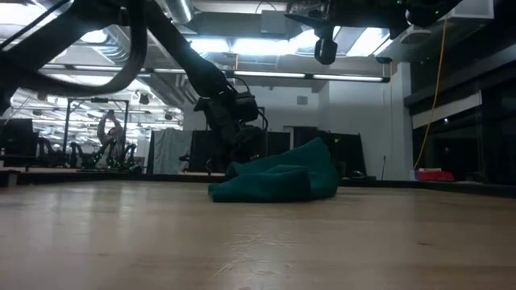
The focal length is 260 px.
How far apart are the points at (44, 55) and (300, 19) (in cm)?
42.9
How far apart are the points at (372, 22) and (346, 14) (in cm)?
5.4
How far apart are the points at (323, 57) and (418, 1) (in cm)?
17.3
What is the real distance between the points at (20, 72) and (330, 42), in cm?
51.7
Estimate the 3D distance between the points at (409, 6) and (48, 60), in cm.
63.0
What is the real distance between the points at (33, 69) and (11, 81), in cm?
4.0
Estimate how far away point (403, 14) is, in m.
0.459
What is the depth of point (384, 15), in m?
0.457
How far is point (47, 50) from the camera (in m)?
0.431
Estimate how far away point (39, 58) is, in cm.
42.4
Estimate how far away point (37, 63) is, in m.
0.423
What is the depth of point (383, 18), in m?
0.460
